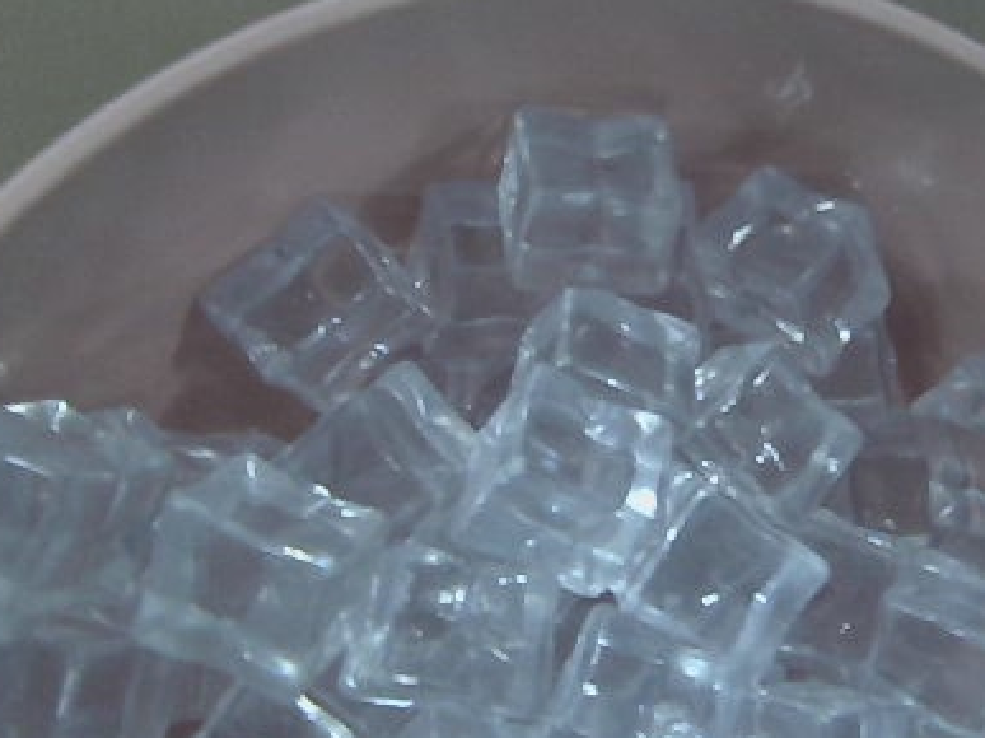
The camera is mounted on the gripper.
the ice seen at 316,304 physical width:
2.7 centimetres
